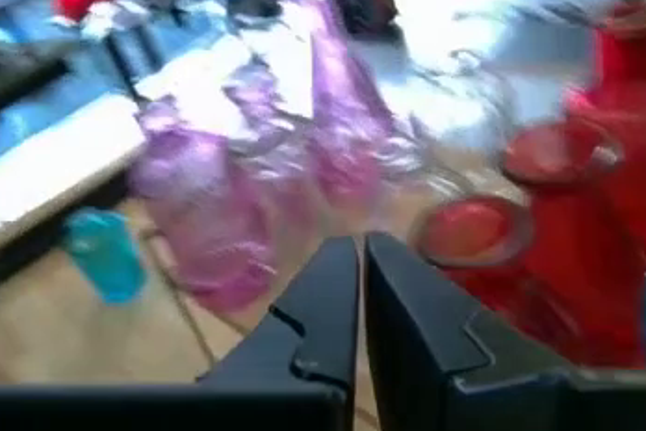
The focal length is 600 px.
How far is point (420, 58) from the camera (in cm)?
306.8
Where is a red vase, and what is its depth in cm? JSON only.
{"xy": [645, 99], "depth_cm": 24.1}
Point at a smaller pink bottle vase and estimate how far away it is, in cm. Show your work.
Position in the image: (190, 182)
Edge pixels: (154, 102), (246, 305)
Size in the image = sqrt((246 - 154)^2 + (305 - 102)^2) = 223 px
Actual size ≈ 13.2 cm
Distance = focal length * actual size / size in the image = 600 * 13.2 / 223 = 35.5 cm
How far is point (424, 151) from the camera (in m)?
0.303
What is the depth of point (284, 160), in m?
0.259
